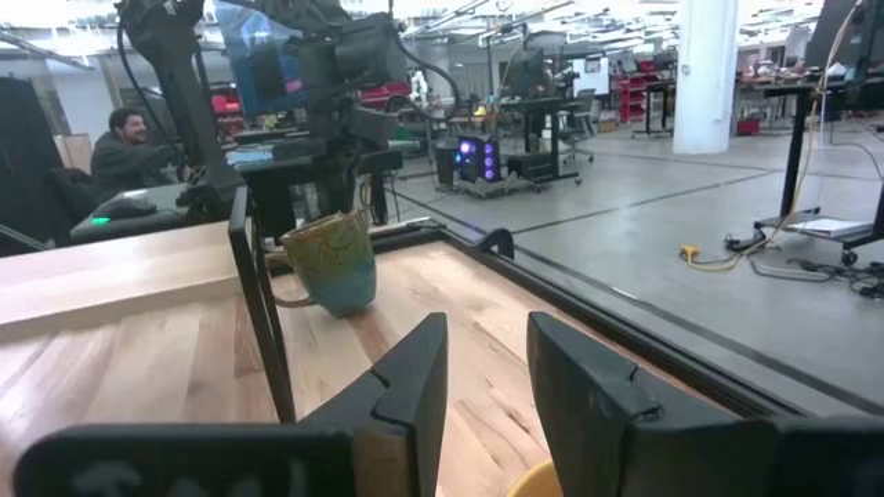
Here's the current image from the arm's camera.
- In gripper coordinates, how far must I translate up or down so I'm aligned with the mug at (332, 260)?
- The gripper should go 0.128m down.
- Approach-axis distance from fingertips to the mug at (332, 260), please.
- It's 0.360m.
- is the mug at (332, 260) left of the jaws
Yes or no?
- yes
